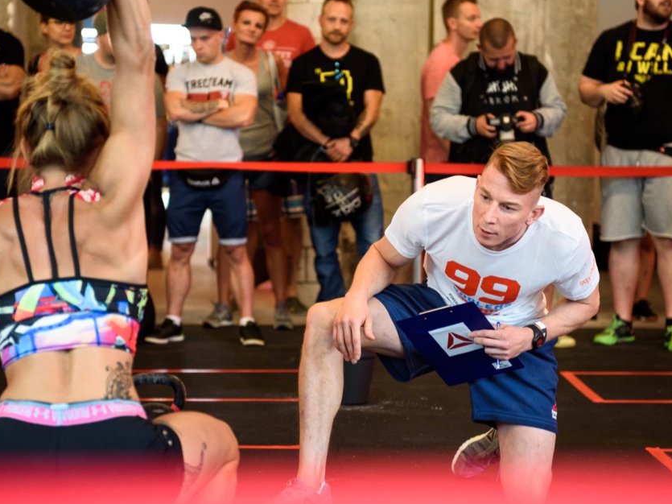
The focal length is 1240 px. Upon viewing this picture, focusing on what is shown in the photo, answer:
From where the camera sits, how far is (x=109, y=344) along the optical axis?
2.67 m

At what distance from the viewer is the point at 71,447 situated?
252 cm

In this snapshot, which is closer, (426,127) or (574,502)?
(574,502)

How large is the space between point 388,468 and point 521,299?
95cm

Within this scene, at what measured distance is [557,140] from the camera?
833 centimetres

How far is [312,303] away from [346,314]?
5.18m

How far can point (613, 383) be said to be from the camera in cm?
599

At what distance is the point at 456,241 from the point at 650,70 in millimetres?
3752

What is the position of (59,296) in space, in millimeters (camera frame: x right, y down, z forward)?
(-593, 96, 2652)

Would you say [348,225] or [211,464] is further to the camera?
[348,225]

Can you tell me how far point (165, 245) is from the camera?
14144mm

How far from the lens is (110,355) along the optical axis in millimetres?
2664

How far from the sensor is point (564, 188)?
8131mm

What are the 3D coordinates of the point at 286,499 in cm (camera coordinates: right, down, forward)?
(-14, 69, 344)

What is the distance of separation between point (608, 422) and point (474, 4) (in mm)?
3513

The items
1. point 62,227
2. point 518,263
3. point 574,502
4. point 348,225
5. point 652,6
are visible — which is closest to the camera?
point 574,502

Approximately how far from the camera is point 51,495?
1.83 meters

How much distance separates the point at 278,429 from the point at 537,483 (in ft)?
5.02

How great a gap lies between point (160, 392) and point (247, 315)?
4.91 feet

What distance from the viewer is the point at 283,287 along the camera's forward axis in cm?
771

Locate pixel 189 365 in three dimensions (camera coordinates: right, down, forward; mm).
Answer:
(-750, 583, 6324)

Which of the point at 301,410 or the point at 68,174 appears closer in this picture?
the point at 68,174

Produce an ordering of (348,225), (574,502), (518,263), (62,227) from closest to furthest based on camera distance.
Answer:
(574,502) < (62,227) < (518,263) < (348,225)
